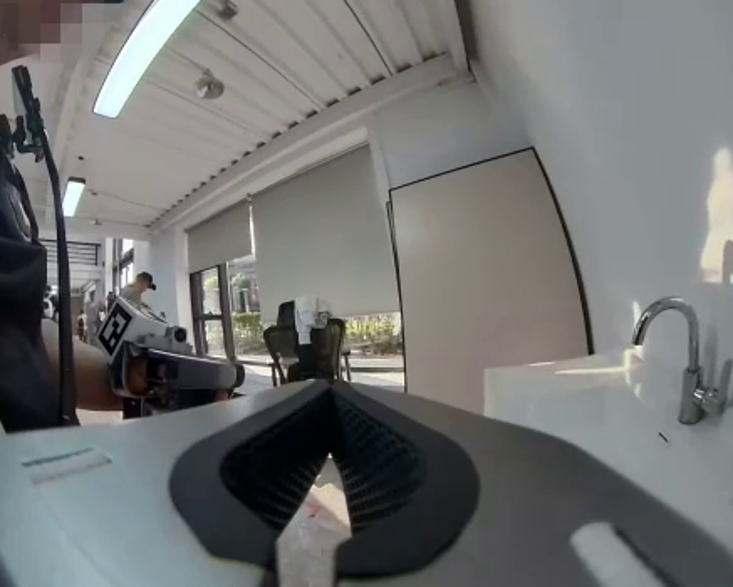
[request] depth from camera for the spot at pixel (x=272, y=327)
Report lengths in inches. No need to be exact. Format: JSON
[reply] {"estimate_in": 64}
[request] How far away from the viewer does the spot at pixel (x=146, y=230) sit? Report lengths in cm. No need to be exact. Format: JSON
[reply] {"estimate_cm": 369}
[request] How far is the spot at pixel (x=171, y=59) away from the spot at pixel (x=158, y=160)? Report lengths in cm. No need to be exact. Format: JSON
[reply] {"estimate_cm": 152}
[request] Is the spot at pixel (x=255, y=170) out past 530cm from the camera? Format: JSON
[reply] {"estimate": false}
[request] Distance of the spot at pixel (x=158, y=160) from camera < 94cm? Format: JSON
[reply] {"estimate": false}
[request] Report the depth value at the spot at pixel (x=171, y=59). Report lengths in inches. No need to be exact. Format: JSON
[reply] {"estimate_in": 39}
